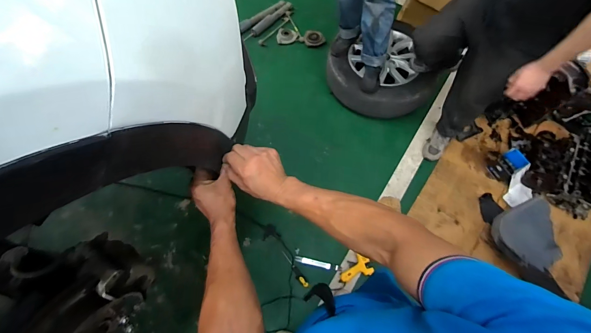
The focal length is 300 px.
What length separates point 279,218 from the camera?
1577 millimetres

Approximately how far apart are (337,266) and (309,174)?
509 millimetres

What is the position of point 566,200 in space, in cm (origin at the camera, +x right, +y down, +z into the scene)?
(137.0, 17.2, 151.1)

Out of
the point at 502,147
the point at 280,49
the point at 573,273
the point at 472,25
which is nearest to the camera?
the point at 472,25

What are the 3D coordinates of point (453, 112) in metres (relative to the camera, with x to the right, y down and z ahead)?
(0.765, -0.261, 1.448)

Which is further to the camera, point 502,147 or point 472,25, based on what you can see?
point 502,147

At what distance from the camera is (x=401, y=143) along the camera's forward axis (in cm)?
169.2

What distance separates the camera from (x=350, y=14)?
1582mm

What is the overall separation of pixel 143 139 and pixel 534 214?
177.0cm

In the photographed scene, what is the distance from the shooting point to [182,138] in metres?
0.437

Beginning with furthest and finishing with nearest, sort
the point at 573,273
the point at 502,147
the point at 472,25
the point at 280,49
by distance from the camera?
the point at 280,49, the point at 502,147, the point at 573,273, the point at 472,25

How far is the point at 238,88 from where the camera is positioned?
0.557m

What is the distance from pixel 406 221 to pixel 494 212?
146.1 centimetres

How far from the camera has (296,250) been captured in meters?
1.524

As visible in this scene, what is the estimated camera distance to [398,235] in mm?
400

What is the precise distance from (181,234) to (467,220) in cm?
151.6

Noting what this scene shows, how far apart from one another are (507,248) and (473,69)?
79.8 cm

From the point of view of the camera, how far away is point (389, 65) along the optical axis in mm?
1731

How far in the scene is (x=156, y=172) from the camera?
165.7 cm

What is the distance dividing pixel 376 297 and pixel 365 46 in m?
1.361

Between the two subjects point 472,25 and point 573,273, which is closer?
point 472,25

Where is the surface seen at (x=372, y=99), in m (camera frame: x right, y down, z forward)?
(0.421, -0.365, 1.633)

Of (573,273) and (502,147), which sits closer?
(573,273)
